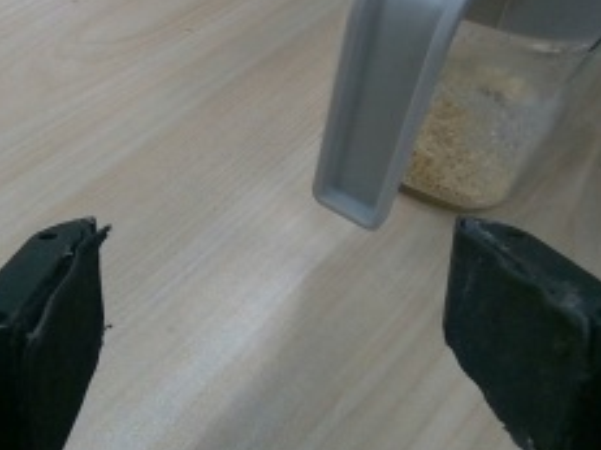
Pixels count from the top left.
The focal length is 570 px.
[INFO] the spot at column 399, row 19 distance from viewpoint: 0.125m
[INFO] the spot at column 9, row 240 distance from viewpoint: 0.173m
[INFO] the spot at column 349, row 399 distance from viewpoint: 0.154m
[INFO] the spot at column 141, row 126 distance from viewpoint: 0.210m
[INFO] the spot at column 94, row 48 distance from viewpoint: 0.237m
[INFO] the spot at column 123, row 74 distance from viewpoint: 0.228m
